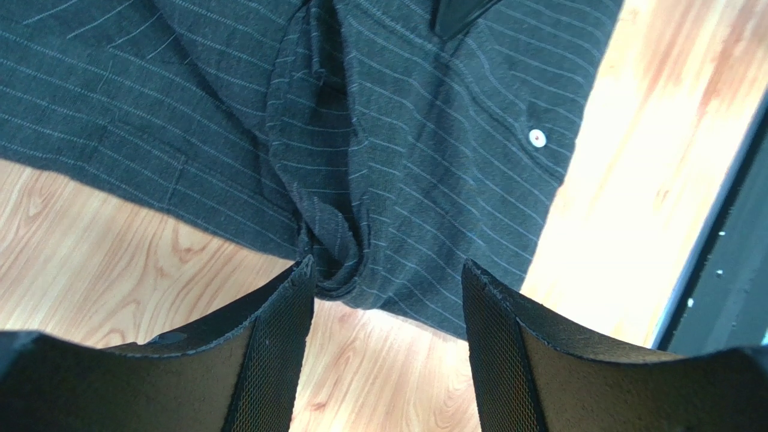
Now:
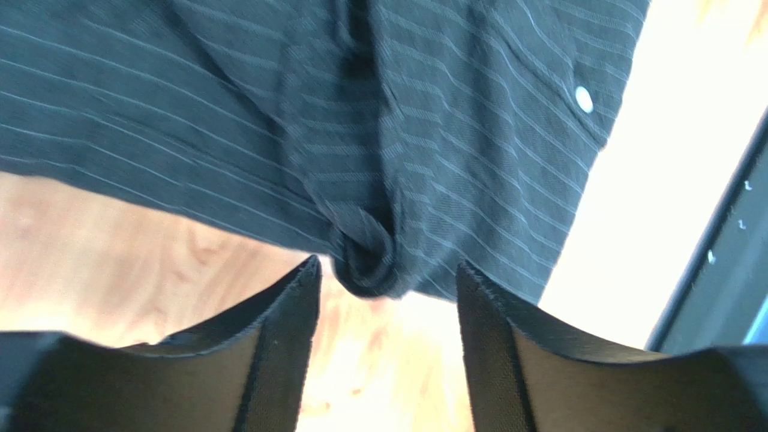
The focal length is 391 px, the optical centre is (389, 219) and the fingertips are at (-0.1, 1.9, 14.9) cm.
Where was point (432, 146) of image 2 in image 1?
[395, 173]
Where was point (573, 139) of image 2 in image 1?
[529, 173]
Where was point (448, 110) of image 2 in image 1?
[411, 142]
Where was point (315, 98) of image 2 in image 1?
[294, 122]
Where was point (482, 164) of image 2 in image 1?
[441, 191]
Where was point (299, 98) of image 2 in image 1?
[280, 120]
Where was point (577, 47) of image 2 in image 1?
[530, 94]
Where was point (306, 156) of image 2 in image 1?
[283, 170]
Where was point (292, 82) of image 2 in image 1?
[275, 107]
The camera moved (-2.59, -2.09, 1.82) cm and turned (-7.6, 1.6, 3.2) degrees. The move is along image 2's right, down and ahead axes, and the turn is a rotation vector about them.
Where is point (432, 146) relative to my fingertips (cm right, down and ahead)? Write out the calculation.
Same point in image 1: (395, 173)
Lens distortion: small
Corrected for the turn = (395, 173) rotated by (7.6, -1.6, -3.2) degrees = (380, 119)
Disparity in x = 380 - 432 = -52 px
Pixels from centre = 380 - 389 = -9 px
Depth = (focal length * move right - pixels from centre * move ahead) / disparity = (391 * (-2.59) - (-9) * 1.82) / (-52) = (-1012.69 - (-16.38)) / (-52) = -996.31 / (-52) = 19.2 cm
Right of the camera = (x - centre x) * depth / focal length = (432 - 389) * 19.2 / 391 = 2.1 cm
Down from the camera = (y - centre y) * depth / focal length = (146 - 219) * 19.2 / 391 = -3.6 cm
Offset = (right, down, depth) - fingertips = (2.1, -3.6, 19.2) - (-0.1, 1.9, 14.9) = (2.2, -5.5, 4.3) cm
Would closing now pinch that exact spot? no
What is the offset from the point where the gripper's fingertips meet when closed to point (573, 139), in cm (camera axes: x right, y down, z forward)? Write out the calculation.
Same point in image 1: (529, 173)
Lens distortion: small
Corrected for the turn = (529, 173) rotated by (7.6, -1.6, -3.2) degrees = (516, 112)
Disparity in x = 516 - 573 = -57 px
Pixels from centre = 516 - 389 = 127 px
Depth = (focal length * move right - pixels from centre * move ahead) / disparity = (391 * (-2.59) - 127 * 1.82) / (-57) = (-1012.69 - 231.14) / (-57) = -1243.83 / (-57) = 21.8 cm
Right of the camera = (x - centre x) * depth / focal length = (573 - 389) * 21.8 / 391 = 10.3 cm
Down from the camera = (y - centre y) * depth / focal length = (139 - 219) * 21.8 / 391 = -4.5 cm
Offset = (right, down, depth) - fingertips = (10.3, -4.5, 21.8) - (-0.1, 1.9, 14.9) = (10.4, -6.4, 6.9) cm
Would closing now pinch that exact spot? no
